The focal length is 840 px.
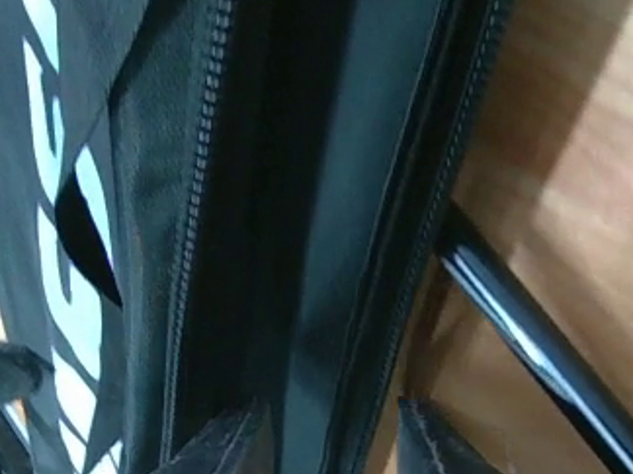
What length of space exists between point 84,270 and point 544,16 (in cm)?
13.5

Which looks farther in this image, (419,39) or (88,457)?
(88,457)

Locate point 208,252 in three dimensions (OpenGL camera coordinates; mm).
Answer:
(-19, -3, -148)

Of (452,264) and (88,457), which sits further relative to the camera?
(88,457)

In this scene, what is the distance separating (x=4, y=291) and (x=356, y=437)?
17.5 centimetres

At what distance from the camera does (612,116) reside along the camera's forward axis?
10.1 centimetres

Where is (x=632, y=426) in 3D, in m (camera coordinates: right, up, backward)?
(0.042, -0.025, -0.108)

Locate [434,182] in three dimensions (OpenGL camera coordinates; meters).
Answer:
(0.016, 0.007, -0.116)

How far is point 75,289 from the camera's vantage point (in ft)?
0.713

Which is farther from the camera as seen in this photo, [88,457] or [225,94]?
[88,457]

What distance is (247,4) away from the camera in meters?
0.124

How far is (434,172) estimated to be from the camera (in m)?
0.115

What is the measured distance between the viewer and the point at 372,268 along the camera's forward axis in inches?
5.02

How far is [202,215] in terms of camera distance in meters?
0.143

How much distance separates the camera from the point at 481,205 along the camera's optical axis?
4.82 inches

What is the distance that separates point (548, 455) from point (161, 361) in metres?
0.087

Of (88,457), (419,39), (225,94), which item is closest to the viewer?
(419,39)

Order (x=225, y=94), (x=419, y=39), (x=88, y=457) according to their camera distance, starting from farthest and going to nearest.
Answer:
(x=88, y=457), (x=225, y=94), (x=419, y=39)

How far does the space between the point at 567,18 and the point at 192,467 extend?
0.073 meters

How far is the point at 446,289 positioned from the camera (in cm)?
13.3

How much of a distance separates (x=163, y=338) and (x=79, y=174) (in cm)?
4.3

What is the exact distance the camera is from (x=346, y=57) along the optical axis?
0.122 m

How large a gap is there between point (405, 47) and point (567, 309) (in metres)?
0.042
